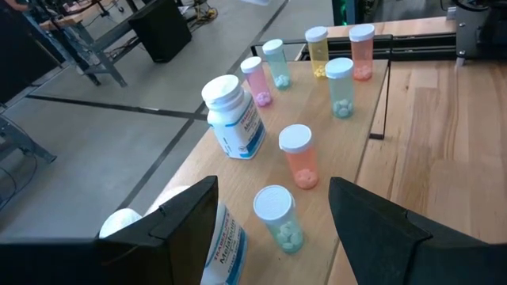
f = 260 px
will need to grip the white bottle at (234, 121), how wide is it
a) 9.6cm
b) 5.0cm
b
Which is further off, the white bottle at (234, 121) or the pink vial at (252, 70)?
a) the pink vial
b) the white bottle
a
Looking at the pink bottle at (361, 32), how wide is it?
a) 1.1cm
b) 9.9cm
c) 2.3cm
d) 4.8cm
c
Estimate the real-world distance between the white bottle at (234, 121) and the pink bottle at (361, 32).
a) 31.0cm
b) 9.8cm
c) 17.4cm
c
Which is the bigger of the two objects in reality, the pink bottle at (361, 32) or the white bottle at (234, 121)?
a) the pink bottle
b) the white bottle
b
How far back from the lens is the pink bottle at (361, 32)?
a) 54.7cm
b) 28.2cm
b
